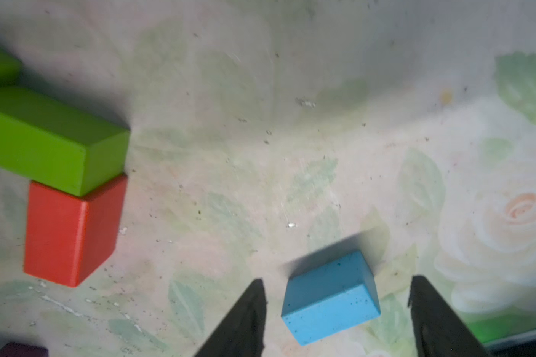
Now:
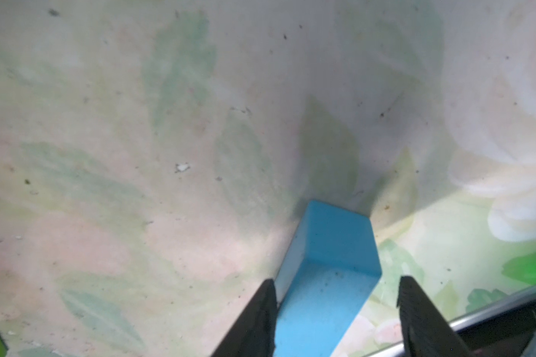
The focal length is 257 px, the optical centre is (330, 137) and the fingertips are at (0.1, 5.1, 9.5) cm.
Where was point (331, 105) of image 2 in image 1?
[382, 213]
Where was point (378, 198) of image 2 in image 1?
[392, 267]
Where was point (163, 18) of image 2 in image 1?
[317, 157]
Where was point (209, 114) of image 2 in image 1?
[318, 202]
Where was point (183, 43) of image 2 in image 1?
[321, 169]
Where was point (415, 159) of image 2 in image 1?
[418, 250]
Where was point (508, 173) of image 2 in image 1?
[466, 270]
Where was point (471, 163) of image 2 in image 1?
[447, 259]
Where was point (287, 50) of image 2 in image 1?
[369, 184]
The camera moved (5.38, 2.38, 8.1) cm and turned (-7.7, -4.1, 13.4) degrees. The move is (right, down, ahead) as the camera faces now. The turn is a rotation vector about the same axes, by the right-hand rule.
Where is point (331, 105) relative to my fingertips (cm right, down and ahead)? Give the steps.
Same point in image 1: (382, 213)
Lens distortion: small
Without the rotation = (382, 213) rotated by (7.7, 4.1, -13.4) degrees = (412, 162)
Parallax in x = 412 − 331 = 81 px
Pixels from centre = 412 − 330 = 82 px
Depth = (focal length × move right − pixels from centre × move ahead) ÷ parallax = (257 × 5.38 − 82 × 8.1) ÷ 81 = (1382.66 − 664.2) ÷ 81 = 718.46 ÷ 81 = 8.9 cm
Right of the camera = (x − centre x) × depth ÷ focal length = (331 − 330) × 8.9 ÷ 257 = 0.0 cm
Down from the camera = (y − centre y) × depth ÷ focal length = (105 − 137) × 8.9 ÷ 257 = -1.1 cm
Offset = (right, down, depth) − fingertips = (0.0, -1.1, 8.9) − (0.1, 5.1, 9.5) = (-0.1, -6.2, -0.6) cm
Between the fingers? no
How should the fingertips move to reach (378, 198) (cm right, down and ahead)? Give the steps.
Same point in image 1: (392, 267)
Lens distortion: small
Without the rotation = (392, 267) rotated by (7.7, 4.1, -13.4) degrees = (432, 210)
Parallax in x = 432 − 378 = 54 px
Pixels from centre = 432 − 330 = 102 px
Depth = (focal length × move right − pixels from centre × move ahead) ÷ parallax = (257 × 5.38 − 102 × 8.1) ÷ 54 = (1382.66 − 826.2) ÷ 54 = 556.46 ÷ 54 = 10.3 cm
Right of the camera ≈ 1.9 cm
Down from the camera ≈ 2.2 cm
Offset = (right, down, depth) − fingertips = (1.9, 2.2, 10.3) − (0.1, 5.1, 9.5) = (1.8, -2.9, 0.8) cm
Between the fingers? no
